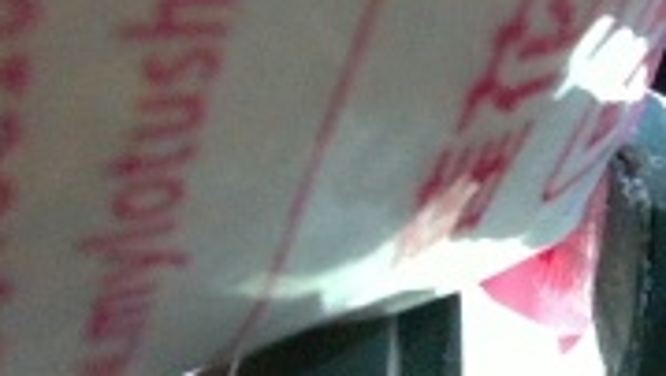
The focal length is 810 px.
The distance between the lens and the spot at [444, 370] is 81 millimetres.
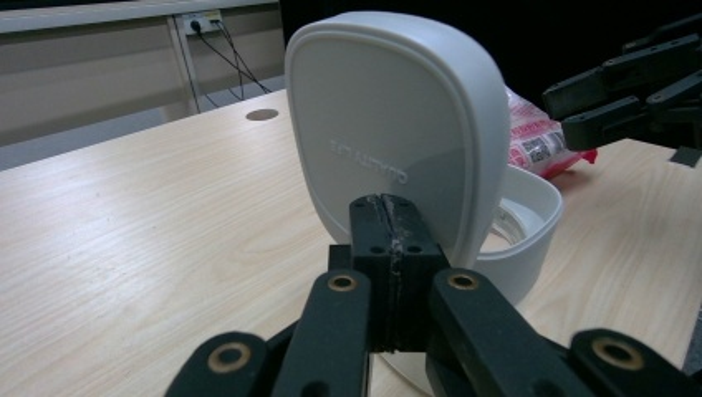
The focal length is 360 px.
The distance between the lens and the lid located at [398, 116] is 77 millimetres.
